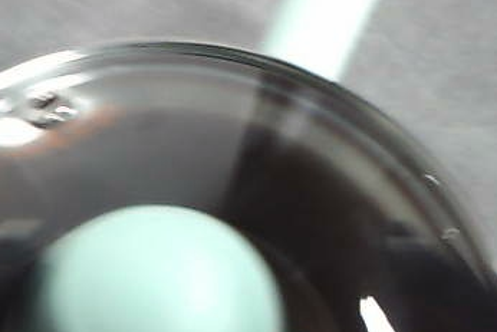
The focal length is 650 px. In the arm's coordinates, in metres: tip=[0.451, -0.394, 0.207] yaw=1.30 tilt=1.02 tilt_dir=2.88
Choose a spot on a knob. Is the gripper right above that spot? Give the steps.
Knob: at (145, 311)
Where the gripper would land: (211, 245)
Error right in the image ≈ -0.010 m
Error up in the image ≈ -0.016 m
Image right, in the arm's axes = (cos(yaw), sin(yaw)) = (cos(1.30), sin(1.30)) = (0.267, 0.964)
Image up, in the arm's axes = (-sin(yaw), cos(yaw)) = (-0.964, 0.267)
Move = error right * image right + error up * image up = -0.010 * (0.267, 0.964) + (-0.016) * (-0.964, 0.267) = (0.013, -0.014) m
Target = tip + move = (0.451, -0.394) + (0.013, -0.014) = (0.464, -0.408) m
Length of the move = sqrt(0.013^2 + (-0.014)^2) = 0.019 m
Lined up (within 0.02 m)? 0.019 < 0.02, so yes
